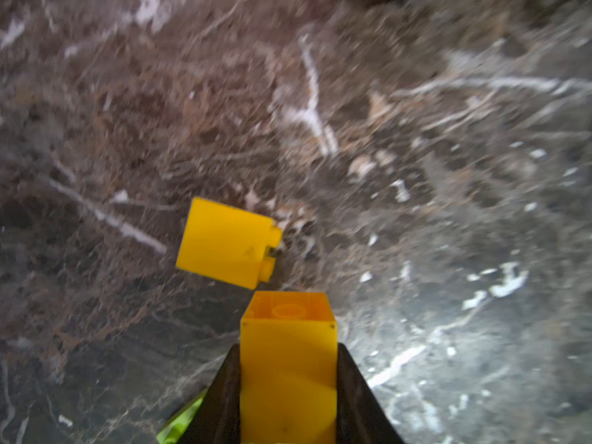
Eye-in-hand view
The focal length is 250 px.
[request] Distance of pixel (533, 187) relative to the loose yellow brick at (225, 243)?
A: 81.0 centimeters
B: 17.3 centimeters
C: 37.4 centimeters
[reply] B
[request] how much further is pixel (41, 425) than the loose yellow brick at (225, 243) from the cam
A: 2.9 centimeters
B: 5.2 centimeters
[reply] A
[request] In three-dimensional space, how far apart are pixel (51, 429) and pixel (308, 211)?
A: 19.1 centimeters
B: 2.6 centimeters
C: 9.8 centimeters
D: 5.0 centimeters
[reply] A
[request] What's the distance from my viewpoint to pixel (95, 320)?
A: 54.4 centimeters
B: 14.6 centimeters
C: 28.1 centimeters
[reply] B
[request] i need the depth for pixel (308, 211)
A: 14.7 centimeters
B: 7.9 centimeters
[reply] A
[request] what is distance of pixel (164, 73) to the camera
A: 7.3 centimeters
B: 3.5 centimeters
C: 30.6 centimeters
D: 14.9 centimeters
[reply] D
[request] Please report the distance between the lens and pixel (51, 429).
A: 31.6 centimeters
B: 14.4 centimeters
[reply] B
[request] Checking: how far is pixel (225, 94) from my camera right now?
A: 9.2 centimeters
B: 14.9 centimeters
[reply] B
